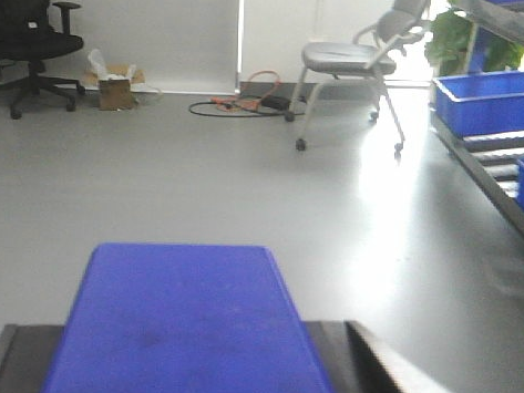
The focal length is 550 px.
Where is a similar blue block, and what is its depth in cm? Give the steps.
Location: (186, 362)
Edges: (51, 369), (321, 369)
Apparent span = 321 − 51 = 270 px
Real span ≈ 4.0 cm
Depth = focal length × real span / apparent span = 550 × 4.0 / 270 = 8.1 cm
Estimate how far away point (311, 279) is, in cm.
179.4
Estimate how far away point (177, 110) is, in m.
3.319
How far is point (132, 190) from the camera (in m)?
2.382
